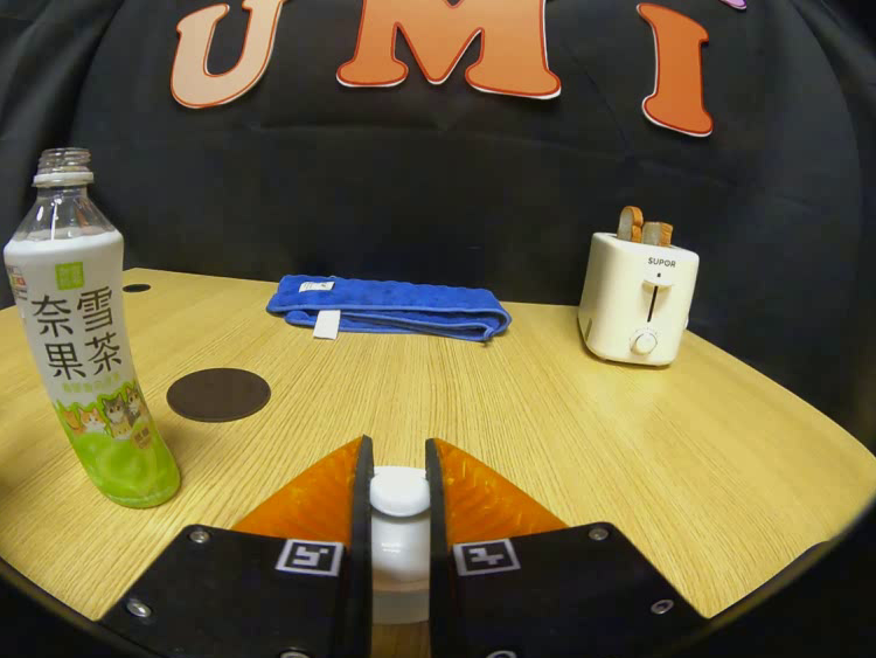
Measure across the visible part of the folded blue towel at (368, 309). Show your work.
Real span ≈ 35.4 cm
Edge pixels: (269, 303), (510, 319)
Span in pixels = √((510 - 269)² + (319 - 303)²) = 242 px
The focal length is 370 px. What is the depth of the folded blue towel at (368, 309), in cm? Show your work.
Distance from the camera = focal length · real span / span in pixels = 370 · 35.4 / 242 = 54.1 cm
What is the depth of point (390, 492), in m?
0.11
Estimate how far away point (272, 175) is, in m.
0.64
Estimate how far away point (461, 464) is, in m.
0.12
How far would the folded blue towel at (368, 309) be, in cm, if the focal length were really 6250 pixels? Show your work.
Distance from the camera = focal length · real span / span in pixels = 6250 · 35.4 / 242 = 914.3 cm
